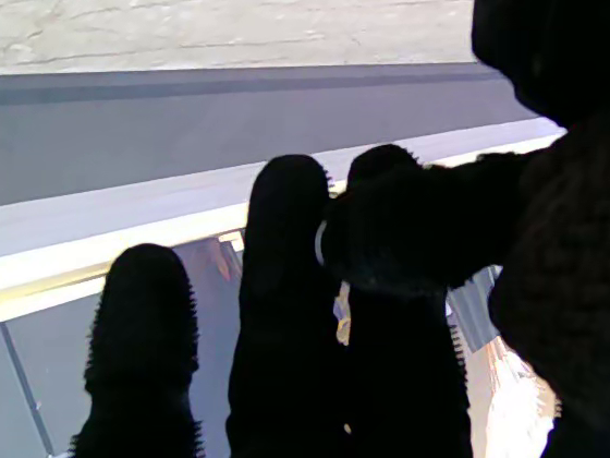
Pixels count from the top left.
Question: Is the distance from the camera to point 34,248 greater than the distance to point 230,203?
Answer: No

Question: As seen in the photo, which lies farther from the camera: point 136,152 or point 10,266?
Answer: Point 136,152

Question: Distance from point 34,248 to point 136,152, in cm?
Answer: 10.6 cm

Question: does point 59,187 sit further than 90 cm away from the lens
Answer: No

